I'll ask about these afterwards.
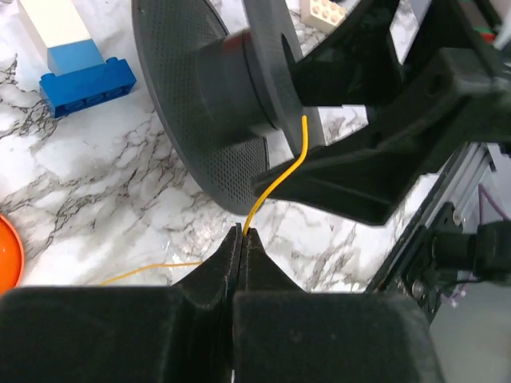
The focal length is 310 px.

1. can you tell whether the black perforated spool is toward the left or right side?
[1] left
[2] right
1
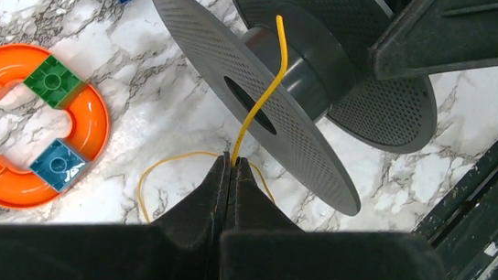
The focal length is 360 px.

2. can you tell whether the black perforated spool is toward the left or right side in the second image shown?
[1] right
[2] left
1
